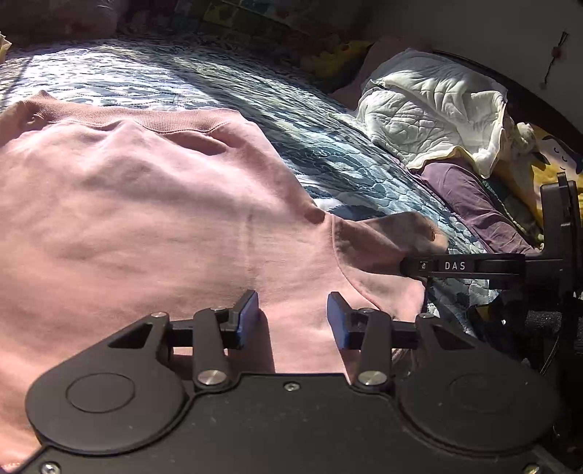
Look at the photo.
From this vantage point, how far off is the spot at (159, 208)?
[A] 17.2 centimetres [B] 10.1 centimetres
[A]

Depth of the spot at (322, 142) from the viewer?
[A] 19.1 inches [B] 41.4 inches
[A]

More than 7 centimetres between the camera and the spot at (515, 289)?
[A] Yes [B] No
[A]

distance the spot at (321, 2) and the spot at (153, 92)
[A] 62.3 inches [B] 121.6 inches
[A]

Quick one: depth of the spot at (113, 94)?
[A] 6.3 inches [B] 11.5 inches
[B]

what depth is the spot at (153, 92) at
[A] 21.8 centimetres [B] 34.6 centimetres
[B]

